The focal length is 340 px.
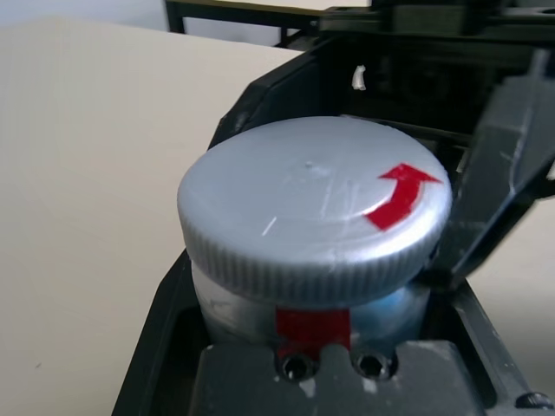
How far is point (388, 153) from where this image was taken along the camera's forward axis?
0.079 m

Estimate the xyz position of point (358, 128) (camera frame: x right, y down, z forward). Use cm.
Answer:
(2.1, -2.1, 8.9)

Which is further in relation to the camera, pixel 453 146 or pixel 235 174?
pixel 453 146

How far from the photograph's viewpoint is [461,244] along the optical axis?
0.074 metres

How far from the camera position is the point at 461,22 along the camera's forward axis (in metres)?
0.113

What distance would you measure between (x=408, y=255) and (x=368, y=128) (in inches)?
1.61

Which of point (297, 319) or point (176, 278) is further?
point (176, 278)

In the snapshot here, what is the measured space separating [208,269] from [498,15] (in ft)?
0.402

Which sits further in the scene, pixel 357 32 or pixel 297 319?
pixel 357 32

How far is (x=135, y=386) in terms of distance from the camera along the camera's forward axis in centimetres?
6.4

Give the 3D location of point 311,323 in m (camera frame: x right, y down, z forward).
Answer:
(0.006, 0.022, 0.065)

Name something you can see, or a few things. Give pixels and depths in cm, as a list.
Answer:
- ribbed grey cap (312, 204): 6.7 cm

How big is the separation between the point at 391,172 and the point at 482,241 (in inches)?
0.98

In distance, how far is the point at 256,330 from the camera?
0.069 m

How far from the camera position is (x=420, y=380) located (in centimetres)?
5.7

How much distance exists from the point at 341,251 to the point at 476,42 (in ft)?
0.329

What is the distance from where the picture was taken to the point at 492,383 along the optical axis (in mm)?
61

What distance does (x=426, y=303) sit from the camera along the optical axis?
0.257 ft
